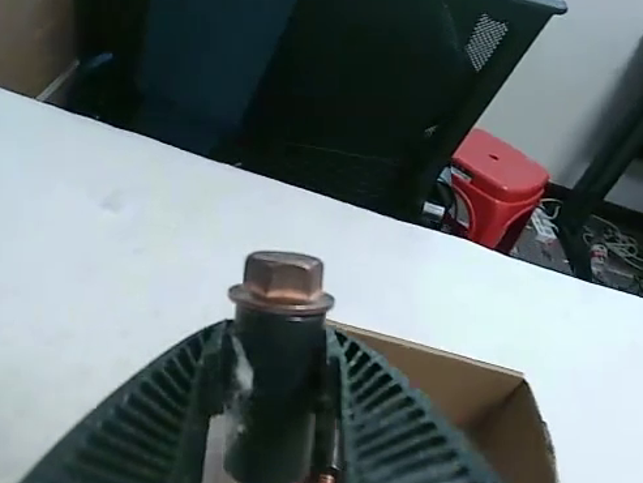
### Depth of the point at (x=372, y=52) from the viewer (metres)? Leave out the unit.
0.580

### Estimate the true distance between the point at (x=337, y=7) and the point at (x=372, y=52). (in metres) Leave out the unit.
0.069

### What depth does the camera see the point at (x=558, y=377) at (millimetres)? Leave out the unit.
418

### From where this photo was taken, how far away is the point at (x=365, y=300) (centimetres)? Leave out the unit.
41.7

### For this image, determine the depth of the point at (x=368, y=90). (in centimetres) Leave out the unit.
62.6

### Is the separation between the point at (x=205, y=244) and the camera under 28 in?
Yep

